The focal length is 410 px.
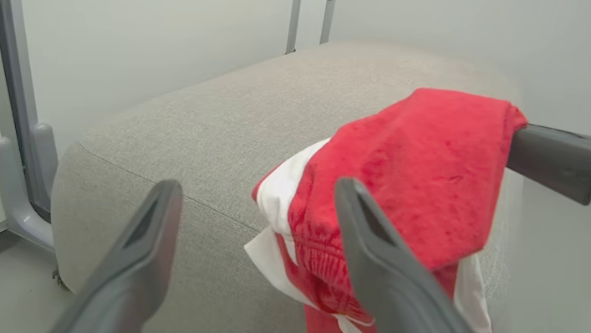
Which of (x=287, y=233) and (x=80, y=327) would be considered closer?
(x=80, y=327)

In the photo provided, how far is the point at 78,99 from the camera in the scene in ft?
2.592

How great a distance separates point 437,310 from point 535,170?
0.446ft

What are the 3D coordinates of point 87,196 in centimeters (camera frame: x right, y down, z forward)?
(-24.8, 3.6, 47.2)

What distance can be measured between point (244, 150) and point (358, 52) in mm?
613

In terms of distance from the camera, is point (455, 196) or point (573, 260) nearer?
point (455, 196)

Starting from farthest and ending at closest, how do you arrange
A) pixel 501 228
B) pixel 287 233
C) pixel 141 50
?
pixel 141 50
pixel 501 228
pixel 287 233

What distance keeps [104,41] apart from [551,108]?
3.922 feet

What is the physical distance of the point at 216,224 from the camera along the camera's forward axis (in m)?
0.402

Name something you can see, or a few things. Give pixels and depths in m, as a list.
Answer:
- clothing [420, 166]: 0.165 m

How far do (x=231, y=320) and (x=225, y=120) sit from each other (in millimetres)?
252

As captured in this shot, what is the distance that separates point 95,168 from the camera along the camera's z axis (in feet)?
1.556

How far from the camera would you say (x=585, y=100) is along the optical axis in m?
1.155

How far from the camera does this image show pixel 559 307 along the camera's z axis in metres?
0.803

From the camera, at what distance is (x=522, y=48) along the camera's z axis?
1.176 metres

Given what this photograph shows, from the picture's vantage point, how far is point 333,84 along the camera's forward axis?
705mm

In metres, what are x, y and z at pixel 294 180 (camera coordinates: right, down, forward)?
(0.000, 0.007, 0.196)

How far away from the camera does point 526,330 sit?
29.16 inches
